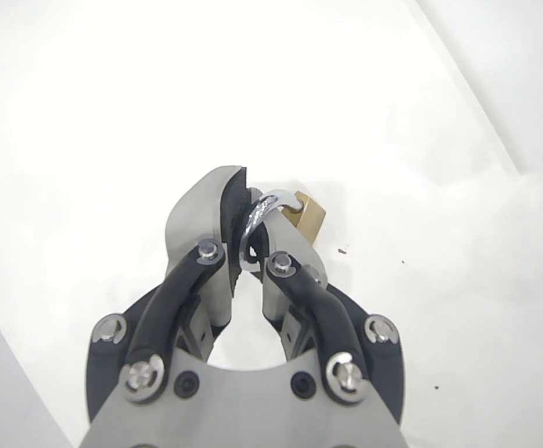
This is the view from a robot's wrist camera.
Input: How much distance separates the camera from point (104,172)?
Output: 16.8 cm
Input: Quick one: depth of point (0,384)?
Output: 19.0 cm
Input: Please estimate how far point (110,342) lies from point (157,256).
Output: 11.0 cm
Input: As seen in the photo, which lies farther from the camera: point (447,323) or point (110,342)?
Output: Point (447,323)
